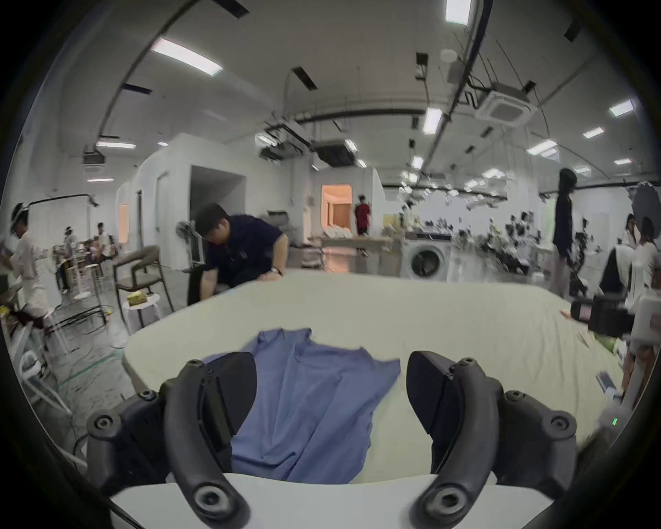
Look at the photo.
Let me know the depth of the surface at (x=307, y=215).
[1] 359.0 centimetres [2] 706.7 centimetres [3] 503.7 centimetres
2
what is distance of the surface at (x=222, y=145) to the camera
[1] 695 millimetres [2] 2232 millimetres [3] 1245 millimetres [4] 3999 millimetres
4
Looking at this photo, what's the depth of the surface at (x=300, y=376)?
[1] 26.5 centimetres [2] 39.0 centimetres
2
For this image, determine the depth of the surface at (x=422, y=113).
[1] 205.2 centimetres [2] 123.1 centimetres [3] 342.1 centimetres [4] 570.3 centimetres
3
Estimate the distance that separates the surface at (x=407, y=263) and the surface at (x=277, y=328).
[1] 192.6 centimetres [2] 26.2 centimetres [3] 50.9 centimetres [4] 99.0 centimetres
1
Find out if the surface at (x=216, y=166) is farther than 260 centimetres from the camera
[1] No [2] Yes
2
